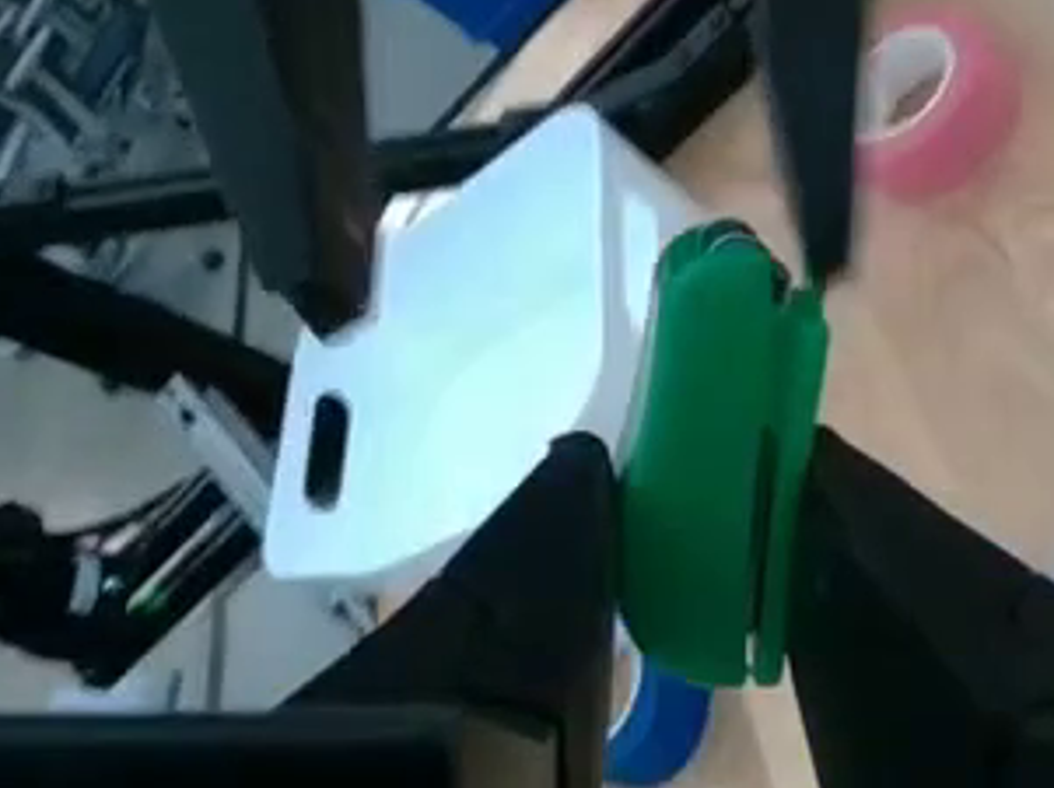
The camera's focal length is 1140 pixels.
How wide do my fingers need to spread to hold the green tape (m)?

0.015

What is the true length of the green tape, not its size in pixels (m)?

0.041

